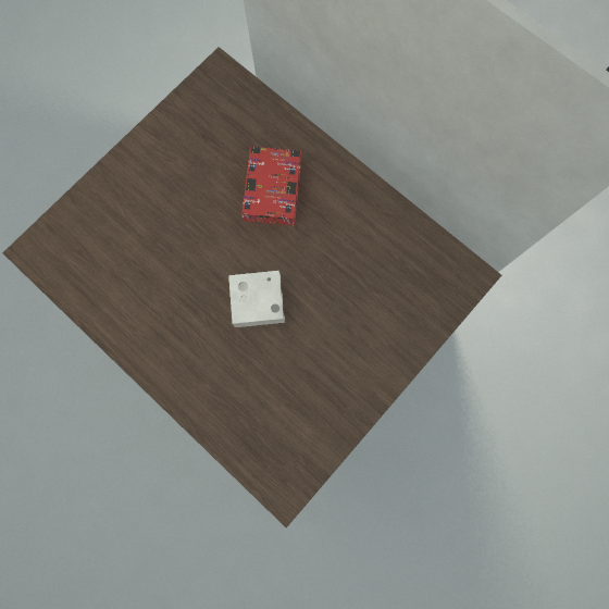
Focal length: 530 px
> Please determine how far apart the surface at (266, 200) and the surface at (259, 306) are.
0.237 meters
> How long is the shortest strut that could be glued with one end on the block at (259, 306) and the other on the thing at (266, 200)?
0.120 meters
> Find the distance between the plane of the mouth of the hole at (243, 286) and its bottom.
0.011 meters
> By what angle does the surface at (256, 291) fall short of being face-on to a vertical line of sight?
0 degrees
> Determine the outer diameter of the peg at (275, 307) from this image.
0.018 meters
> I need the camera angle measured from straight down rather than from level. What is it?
12 degrees
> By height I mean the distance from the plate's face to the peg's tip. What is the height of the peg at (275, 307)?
0.008 meters
